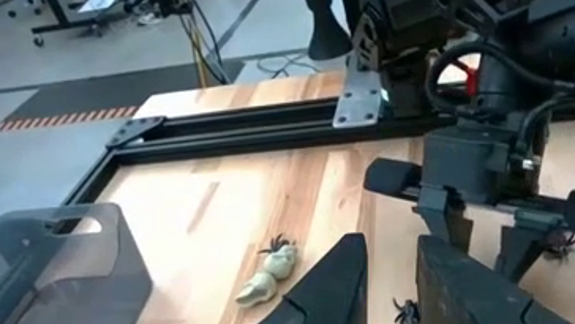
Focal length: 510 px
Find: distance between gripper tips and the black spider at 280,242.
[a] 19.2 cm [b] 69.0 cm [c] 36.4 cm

c

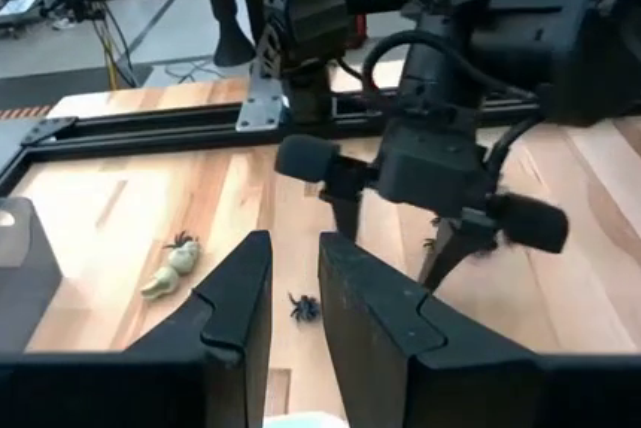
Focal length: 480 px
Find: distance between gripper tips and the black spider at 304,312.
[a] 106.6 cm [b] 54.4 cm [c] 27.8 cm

c

